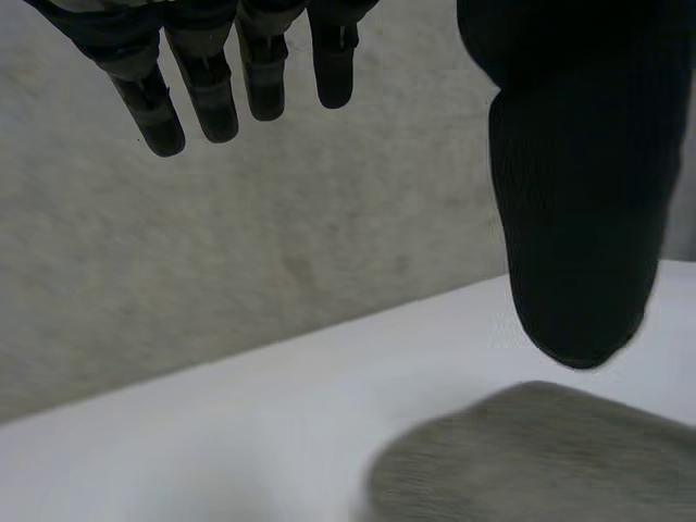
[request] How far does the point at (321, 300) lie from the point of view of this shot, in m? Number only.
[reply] 0.670
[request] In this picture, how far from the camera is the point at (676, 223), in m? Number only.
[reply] 1.019
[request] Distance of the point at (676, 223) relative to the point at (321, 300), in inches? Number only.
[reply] 36.1
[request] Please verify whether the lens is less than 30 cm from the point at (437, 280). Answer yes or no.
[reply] No.
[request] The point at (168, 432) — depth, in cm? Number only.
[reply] 43.4
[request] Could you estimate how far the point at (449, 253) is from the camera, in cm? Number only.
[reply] 76.3
